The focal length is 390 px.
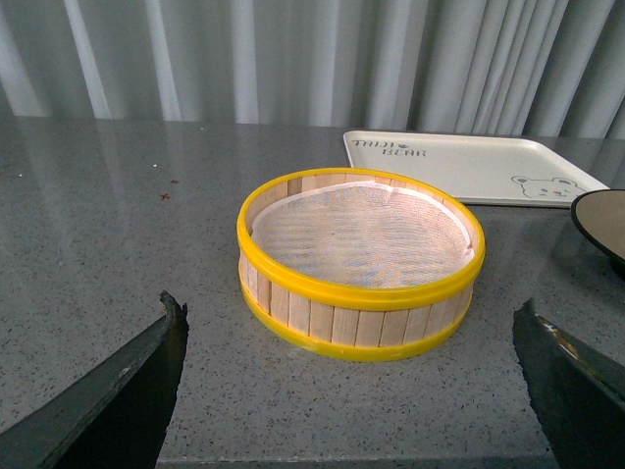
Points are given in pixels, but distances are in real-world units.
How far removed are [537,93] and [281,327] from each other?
76.7cm

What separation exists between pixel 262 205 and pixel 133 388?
12.73 inches

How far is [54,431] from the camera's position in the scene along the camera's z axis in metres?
0.060

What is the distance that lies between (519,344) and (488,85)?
2.488 feet

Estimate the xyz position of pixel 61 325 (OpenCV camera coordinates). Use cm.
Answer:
(-20.0, 7.2, 30.7)

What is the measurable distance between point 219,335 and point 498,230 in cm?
35.8

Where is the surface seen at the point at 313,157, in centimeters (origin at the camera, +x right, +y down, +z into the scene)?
(0.2, -13.0, 66.6)

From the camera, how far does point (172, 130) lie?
0.760 meters

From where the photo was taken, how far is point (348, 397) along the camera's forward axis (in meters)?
0.264

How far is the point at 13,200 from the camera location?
482 millimetres

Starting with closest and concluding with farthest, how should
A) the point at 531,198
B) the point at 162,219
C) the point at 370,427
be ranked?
the point at 370,427, the point at 162,219, the point at 531,198

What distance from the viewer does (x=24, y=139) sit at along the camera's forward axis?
2.217 ft

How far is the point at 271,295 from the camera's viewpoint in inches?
11.74

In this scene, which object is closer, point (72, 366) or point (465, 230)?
point (72, 366)

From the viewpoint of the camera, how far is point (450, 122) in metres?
0.779

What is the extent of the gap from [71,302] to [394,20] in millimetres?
664

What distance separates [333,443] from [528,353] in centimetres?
17.8

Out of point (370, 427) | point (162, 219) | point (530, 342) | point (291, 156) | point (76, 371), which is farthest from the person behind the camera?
point (291, 156)

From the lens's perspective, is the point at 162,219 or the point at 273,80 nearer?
the point at 162,219

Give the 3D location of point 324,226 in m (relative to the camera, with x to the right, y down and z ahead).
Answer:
(0.012, -0.009, 0.405)

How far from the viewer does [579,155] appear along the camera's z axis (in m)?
0.749

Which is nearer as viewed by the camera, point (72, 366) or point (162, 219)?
point (72, 366)

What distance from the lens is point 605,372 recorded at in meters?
0.074
